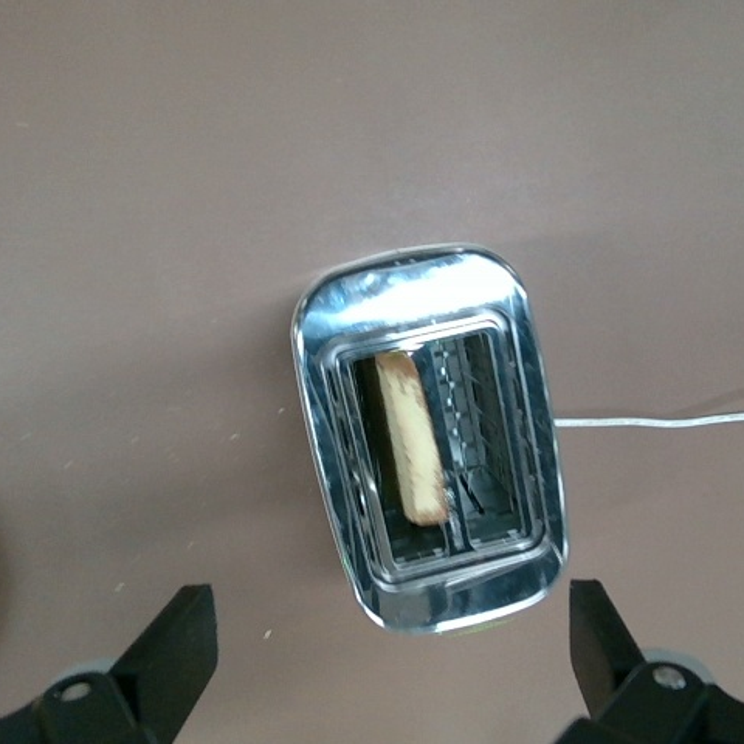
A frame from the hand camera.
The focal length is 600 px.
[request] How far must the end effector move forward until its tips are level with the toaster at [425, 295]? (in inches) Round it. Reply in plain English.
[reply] To be level with the toaster at [425, 295], the gripper must still advance 8 in.
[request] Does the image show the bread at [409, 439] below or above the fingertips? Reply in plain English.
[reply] The bread at [409, 439] appears above the fingertips in the image.
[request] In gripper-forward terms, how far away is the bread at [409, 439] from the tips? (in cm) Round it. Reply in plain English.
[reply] Only counting the approach direction, the bread at [409, 439] is forward of the fingertip plane by 21 cm.
